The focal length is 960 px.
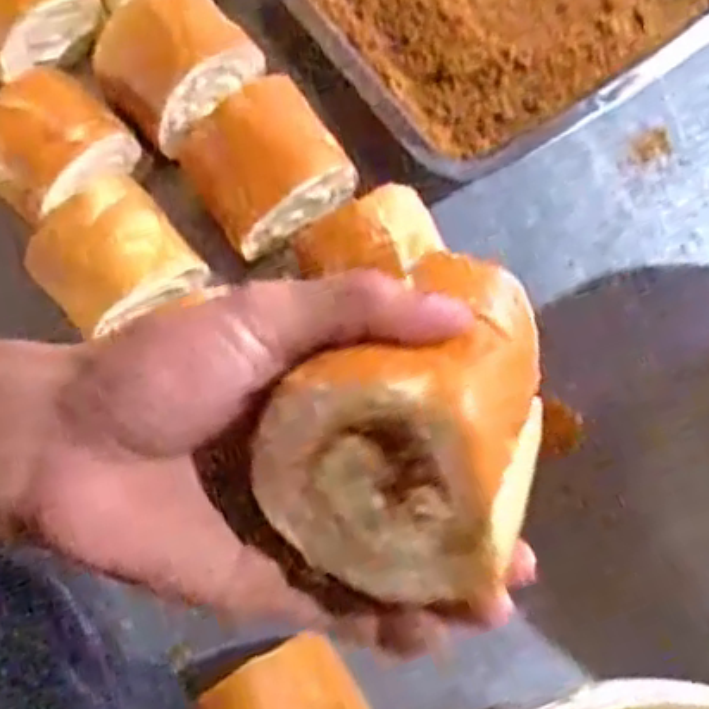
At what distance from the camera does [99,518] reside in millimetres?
265

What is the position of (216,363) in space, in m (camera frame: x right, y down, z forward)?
(-0.038, 0.002, 0.267)

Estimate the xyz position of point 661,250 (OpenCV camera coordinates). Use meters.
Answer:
(0.191, -0.065, 0.604)

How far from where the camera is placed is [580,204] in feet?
1.99

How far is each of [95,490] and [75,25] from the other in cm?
43.6

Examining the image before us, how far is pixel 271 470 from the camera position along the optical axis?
0.28m

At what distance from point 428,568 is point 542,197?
1.214 feet

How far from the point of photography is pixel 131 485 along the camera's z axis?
270mm

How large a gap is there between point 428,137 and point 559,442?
197 mm

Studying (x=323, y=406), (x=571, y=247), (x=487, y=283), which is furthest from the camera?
(x=571, y=247)

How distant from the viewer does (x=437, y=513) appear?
27.0 cm

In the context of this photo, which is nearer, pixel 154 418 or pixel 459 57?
pixel 154 418

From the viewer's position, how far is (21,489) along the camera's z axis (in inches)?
10.42

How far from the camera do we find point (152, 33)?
1.849 feet

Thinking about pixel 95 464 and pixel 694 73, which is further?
pixel 694 73

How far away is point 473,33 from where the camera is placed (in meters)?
0.61

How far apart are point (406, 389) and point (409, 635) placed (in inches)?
3.55

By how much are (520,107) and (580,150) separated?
53 mm

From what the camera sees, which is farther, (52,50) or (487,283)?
(52,50)

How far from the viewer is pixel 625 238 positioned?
23.77 inches

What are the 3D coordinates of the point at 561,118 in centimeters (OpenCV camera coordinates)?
(12.5, -14.3, 57.6)

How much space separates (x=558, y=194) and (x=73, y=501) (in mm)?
423

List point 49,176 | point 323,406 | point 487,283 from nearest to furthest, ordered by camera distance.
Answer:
point 323,406 → point 487,283 → point 49,176
